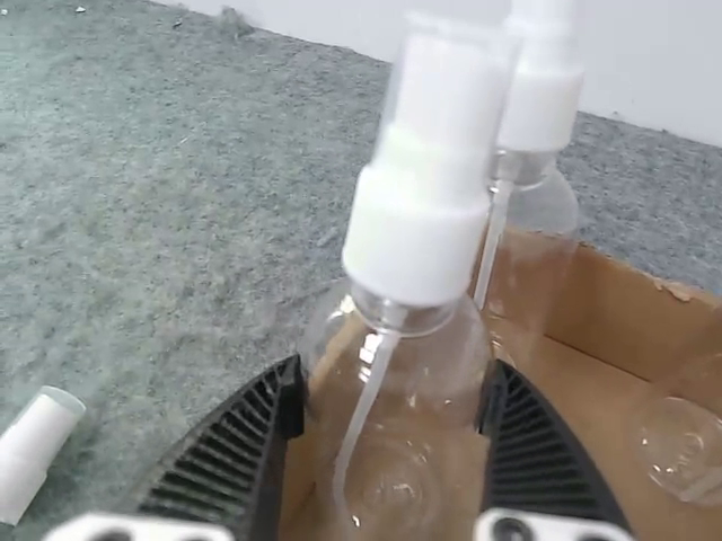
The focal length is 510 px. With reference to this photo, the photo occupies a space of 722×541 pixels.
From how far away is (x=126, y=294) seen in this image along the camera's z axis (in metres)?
0.264

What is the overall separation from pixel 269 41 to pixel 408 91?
1.430ft

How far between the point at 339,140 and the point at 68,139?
188 millimetres

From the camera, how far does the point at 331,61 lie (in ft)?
1.450

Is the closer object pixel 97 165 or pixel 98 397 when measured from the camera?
pixel 98 397

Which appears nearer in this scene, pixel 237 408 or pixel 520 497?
pixel 520 497

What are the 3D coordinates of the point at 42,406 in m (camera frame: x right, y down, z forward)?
(-0.128, 0.053, 0.199)

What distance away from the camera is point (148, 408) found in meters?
0.223

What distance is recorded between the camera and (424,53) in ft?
0.266

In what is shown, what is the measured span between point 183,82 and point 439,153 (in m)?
0.389

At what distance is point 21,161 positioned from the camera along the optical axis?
33.7 cm

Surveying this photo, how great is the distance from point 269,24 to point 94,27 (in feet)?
0.539

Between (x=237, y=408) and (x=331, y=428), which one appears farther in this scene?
(x=331, y=428)

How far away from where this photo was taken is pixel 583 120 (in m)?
0.401

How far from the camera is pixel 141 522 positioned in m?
0.072

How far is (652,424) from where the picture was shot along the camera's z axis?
0.224 metres

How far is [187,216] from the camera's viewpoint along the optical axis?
0.306 metres

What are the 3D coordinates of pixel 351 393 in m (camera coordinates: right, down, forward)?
(-0.005, 0.029, 0.119)

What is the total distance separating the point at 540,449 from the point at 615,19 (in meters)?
0.343

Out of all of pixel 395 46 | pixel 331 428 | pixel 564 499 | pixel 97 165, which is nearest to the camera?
pixel 564 499

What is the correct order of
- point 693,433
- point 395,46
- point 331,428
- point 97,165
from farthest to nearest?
point 395,46, point 97,165, point 693,433, point 331,428

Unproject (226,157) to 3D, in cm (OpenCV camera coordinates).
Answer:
(-9.9, -7.8, 34.7)

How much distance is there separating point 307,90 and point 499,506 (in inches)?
15.02
